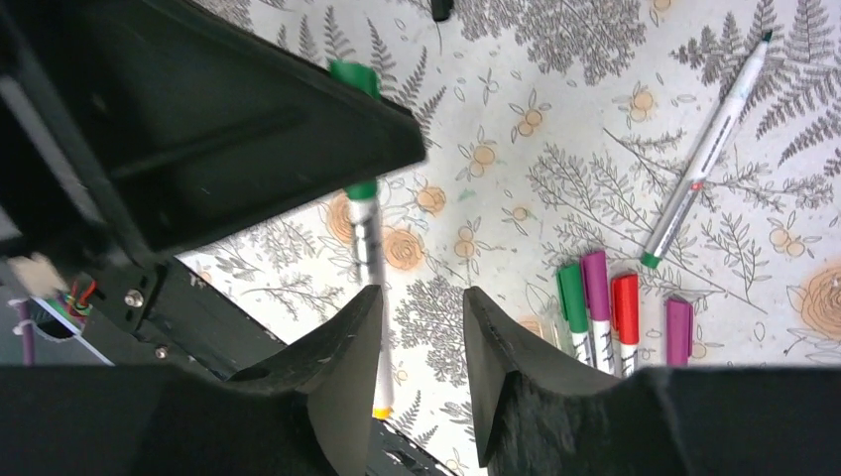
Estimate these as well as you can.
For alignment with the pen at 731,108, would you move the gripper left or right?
right
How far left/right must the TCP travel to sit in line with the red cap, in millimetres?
right 117 mm
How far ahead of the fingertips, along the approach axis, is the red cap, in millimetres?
~59 mm
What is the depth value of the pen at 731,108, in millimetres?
~223 mm
